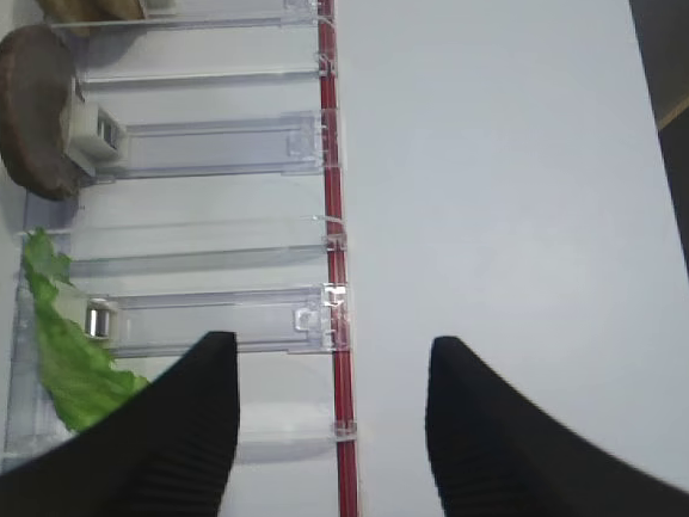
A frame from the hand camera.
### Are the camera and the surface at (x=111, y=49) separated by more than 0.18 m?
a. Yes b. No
a

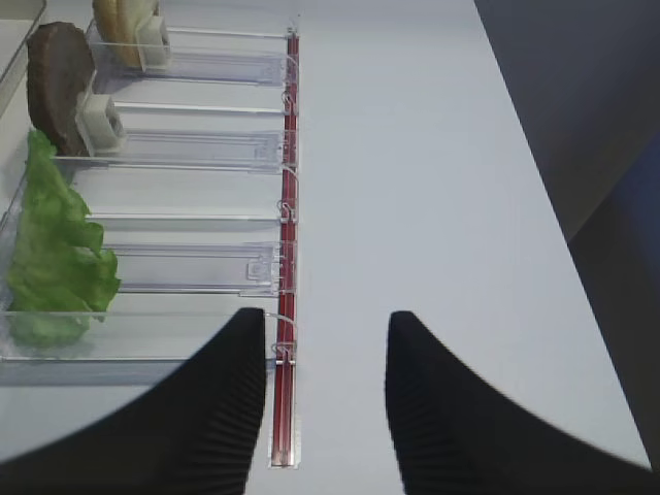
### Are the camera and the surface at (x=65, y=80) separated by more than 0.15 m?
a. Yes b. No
a

